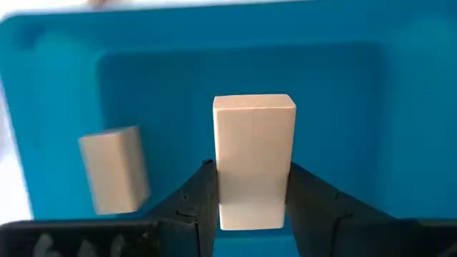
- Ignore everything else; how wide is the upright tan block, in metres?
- Just about 0.029 metres.
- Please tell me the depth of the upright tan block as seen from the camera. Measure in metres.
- 0.089 metres, roughly.
